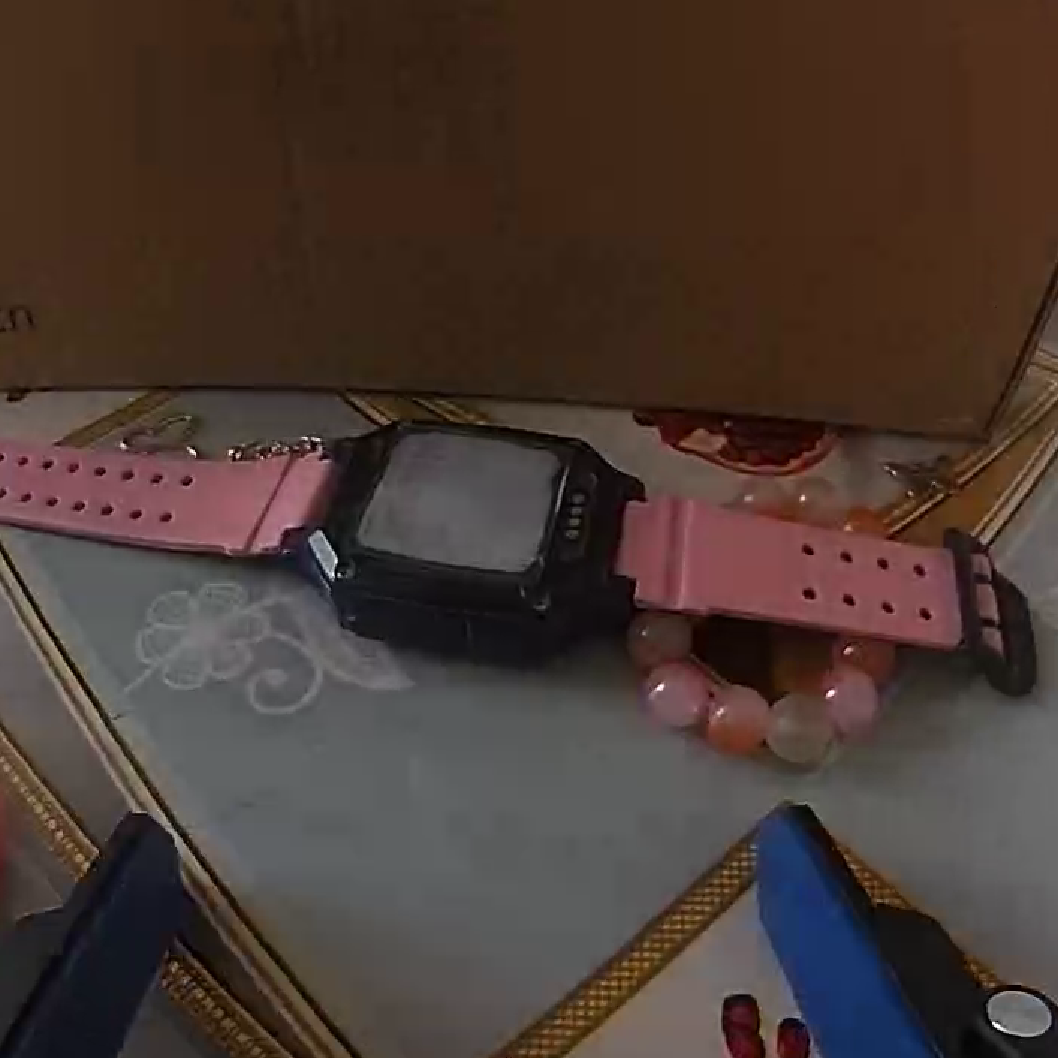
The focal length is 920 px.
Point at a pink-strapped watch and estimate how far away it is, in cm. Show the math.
Location: (475, 542)
Opposite edges: (413, 647), (444, 423)
Size in pixels = sqrt((444 - 413)^2 + (647 - 423)^2) = 226 px
Real size: about 3.4 cm
Depth = focal length * real size / size in pixels = 920 * 3.4 / 226 = 13.8 cm
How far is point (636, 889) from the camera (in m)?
0.116
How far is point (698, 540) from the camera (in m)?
0.128
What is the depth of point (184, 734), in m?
0.130
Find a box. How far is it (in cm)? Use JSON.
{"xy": [582, 96], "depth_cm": 11.5}
